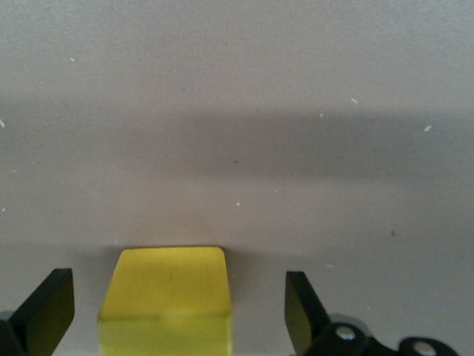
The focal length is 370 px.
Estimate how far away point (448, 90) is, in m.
0.161
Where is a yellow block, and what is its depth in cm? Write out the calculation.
Position in the image: (165, 312)
Edge pixels: (100, 310), (231, 310)
Size in the image = 231 - 100 = 131 px
True size ≈ 4.8 cm
Distance = focal length × true size / size in the image = 370 × 4.8 / 131 = 13.6 cm
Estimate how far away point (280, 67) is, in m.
0.159
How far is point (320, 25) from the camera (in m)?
0.155
